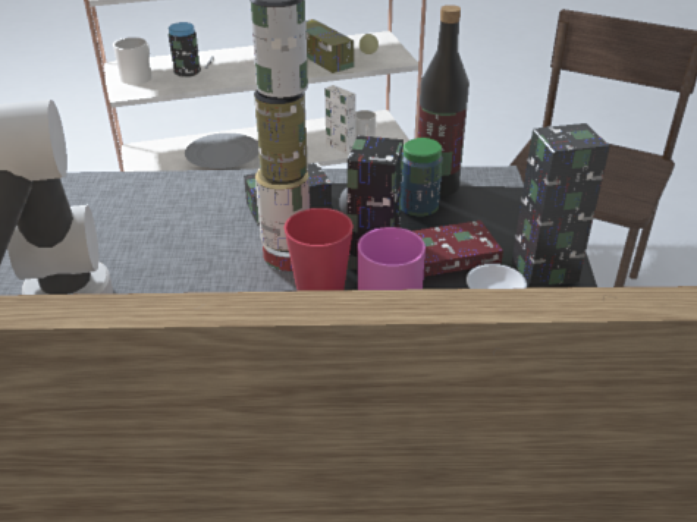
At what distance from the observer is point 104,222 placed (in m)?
1.246

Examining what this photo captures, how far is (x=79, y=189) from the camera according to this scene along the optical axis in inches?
52.25

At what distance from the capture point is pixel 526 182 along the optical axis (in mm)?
1066

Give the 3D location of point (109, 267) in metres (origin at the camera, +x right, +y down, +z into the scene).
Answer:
(-0.356, 0.010, 1.147)

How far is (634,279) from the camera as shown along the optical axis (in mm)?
2662

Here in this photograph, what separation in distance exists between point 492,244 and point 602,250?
70.69 inches

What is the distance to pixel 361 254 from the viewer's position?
100.2 cm

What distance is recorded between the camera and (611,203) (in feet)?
7.204

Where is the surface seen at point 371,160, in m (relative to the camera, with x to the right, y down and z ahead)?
(0.031, -0.133, 1.034)

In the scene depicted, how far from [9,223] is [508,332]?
29.58 inches

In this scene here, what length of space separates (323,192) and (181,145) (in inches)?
47.43

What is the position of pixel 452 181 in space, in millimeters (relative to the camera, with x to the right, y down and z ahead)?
(173, -133, 1294)

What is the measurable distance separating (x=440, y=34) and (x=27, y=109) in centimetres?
61.0

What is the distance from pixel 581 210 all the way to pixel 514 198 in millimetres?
266

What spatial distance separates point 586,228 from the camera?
3.465ft

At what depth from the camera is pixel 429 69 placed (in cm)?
120.5

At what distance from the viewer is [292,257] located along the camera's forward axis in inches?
40.47

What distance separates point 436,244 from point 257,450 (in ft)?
2.794
